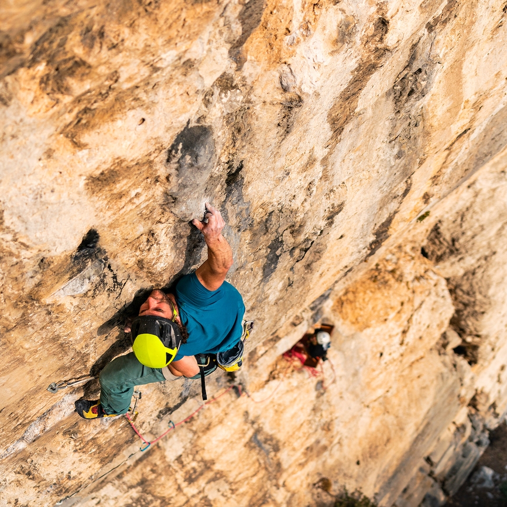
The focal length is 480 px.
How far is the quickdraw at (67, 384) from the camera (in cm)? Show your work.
Edges: (48, 391), (91, 375)
Real size: about 34.0 cm
Apparent size = sqrt((91 - 48)^2 + (391 - 375)^2) = 46 px
Distance from the camera = focal length * real size / apparent size = 480 * 34.0 / 46 = 354.8 cm
